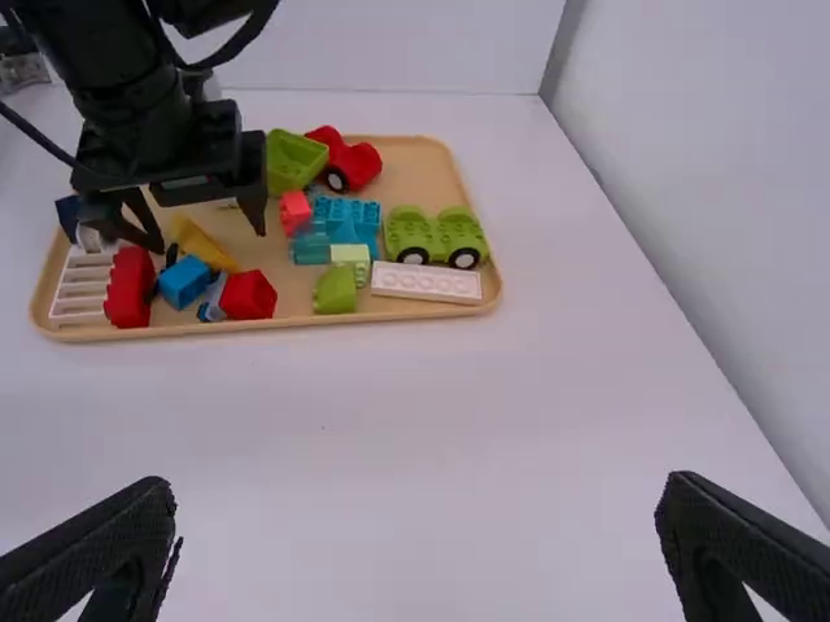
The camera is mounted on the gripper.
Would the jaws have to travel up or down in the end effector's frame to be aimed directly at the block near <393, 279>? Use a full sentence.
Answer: In the gripper frame, pointing straight at the block near <393, 279> requires the gripper to move down.
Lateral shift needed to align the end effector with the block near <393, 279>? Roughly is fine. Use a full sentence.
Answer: Laterally, the block near <393, 279> lies away from the gripper tips by 0.02 m to the left.
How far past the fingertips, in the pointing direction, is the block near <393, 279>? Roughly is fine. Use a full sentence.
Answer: The approach depth from the fingertips to the block near <393, 279> is about 0.34 m.
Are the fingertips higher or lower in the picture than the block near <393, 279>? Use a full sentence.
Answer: The fingertips are lower in the picture.
